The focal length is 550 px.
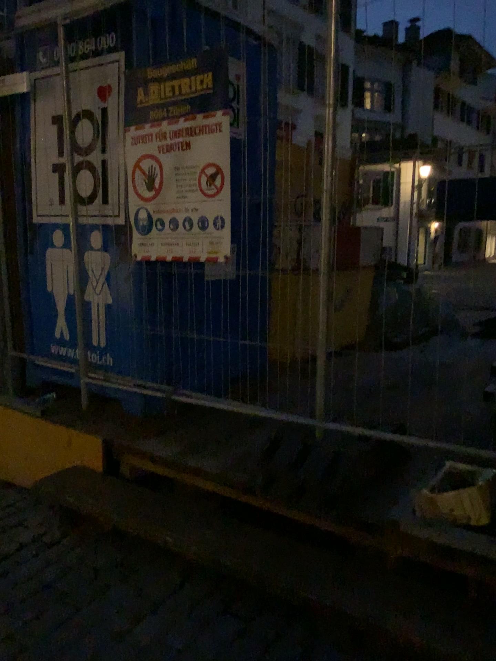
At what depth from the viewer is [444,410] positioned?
10.0 feet

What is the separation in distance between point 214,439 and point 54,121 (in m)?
1.95

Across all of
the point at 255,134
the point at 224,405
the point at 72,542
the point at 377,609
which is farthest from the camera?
the point at 255,134

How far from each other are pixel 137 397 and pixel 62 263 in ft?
2.96

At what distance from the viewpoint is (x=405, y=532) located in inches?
76.0

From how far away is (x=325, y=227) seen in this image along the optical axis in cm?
206

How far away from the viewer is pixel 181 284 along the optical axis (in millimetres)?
2723

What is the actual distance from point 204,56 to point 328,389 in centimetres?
146

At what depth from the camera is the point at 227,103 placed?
225cm

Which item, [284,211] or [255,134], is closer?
[284,211]

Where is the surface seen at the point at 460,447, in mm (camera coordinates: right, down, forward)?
(856, 497, 2211)

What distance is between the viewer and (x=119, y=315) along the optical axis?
9.53 ft

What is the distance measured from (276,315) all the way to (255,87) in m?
1.64

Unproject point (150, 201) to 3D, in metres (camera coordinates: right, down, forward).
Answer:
(-0.45, -0.56, 2.55)

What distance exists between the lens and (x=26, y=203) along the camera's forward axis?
3.37 m

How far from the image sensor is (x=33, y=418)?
10.5 feet

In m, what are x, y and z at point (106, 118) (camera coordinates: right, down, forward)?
(-0.72, -1.04, 2.80)

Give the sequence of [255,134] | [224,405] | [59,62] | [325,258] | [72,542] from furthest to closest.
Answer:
[255,134] > [59,62] > [72,542] > [224,405] > [325,258]

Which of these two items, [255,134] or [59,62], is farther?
[255,134]

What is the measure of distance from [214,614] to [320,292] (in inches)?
49.9

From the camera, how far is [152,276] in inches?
108

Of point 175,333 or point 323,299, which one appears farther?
point 175,333

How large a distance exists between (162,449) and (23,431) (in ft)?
3.69
